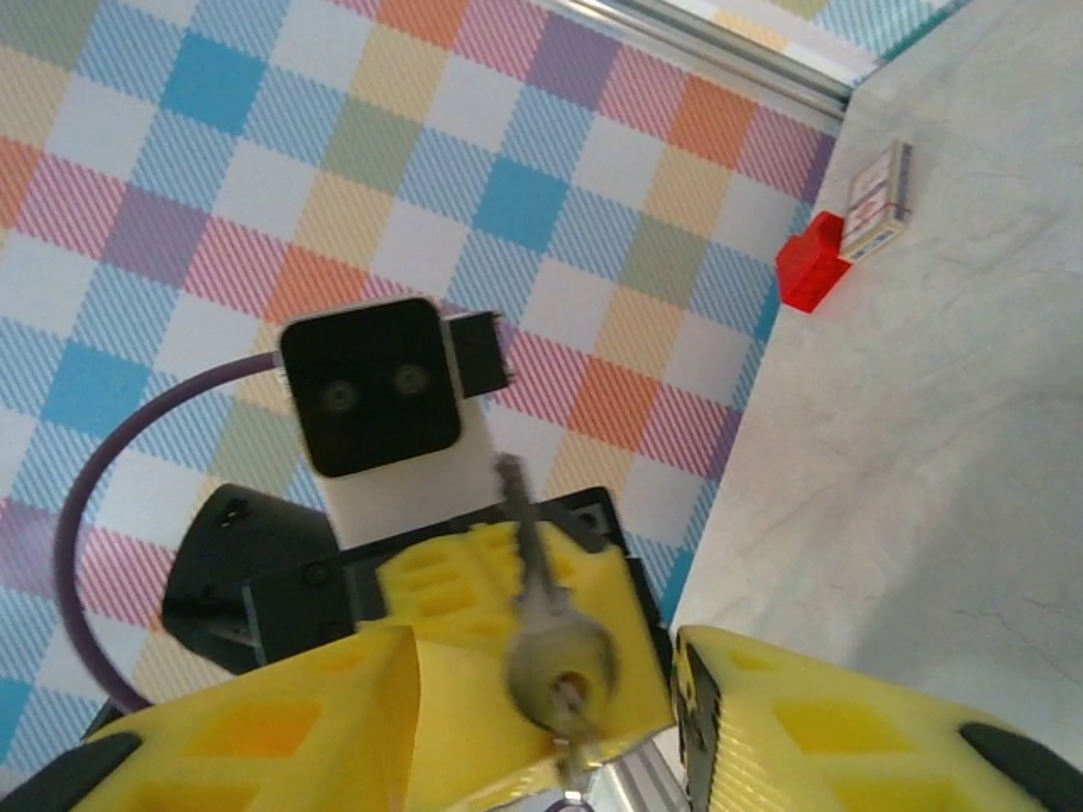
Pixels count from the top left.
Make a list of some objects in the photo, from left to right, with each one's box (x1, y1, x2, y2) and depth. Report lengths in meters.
- red plastic block: [777, 211, 851, 313], 0.595 m
- small matchbox: [839, 140, 912, 262], 0.536 m

